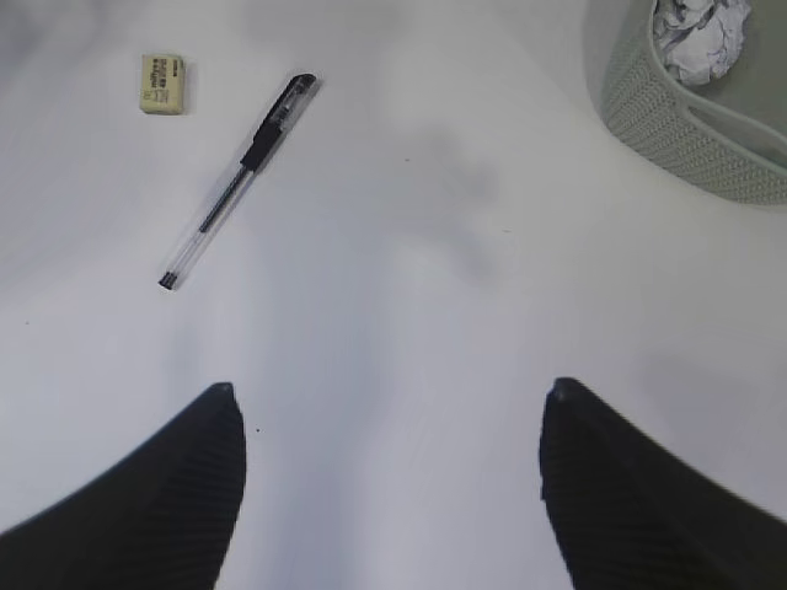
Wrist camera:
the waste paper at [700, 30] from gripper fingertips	31.7 centimetres.
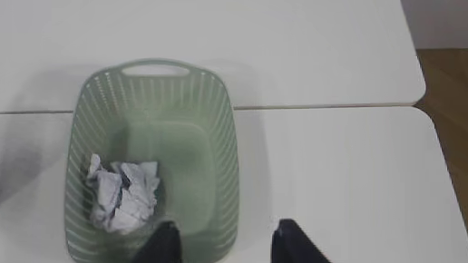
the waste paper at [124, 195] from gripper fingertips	32.9 centimetres.
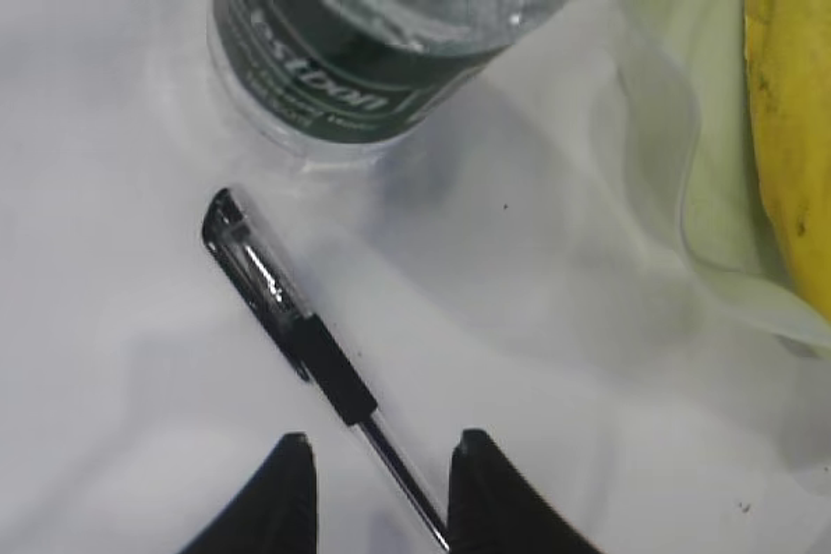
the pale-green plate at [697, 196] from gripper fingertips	15.8 centimetres.
